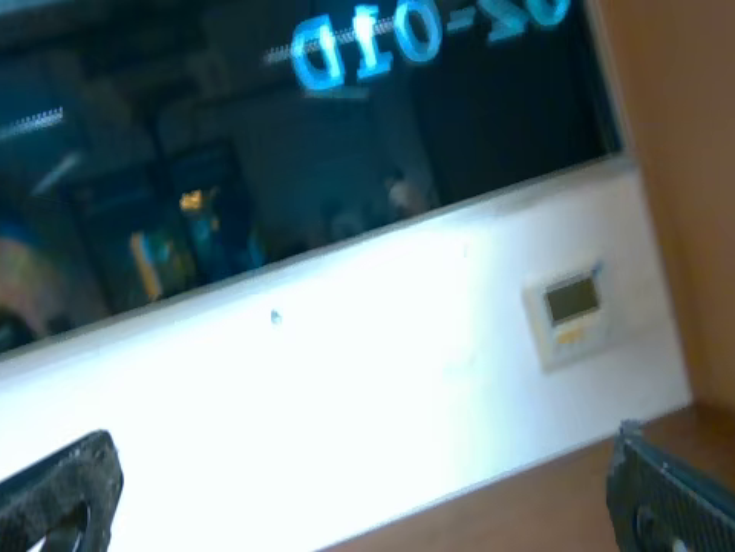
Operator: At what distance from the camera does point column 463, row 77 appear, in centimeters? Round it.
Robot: About 71 cm
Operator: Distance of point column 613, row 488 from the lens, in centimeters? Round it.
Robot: About 9 cm
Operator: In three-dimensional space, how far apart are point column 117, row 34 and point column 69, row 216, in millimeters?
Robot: About 246 mm
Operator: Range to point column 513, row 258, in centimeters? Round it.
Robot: About 71 cm
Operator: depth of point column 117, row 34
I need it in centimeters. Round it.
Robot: About 64 cm
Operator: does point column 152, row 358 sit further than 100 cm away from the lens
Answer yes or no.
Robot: No
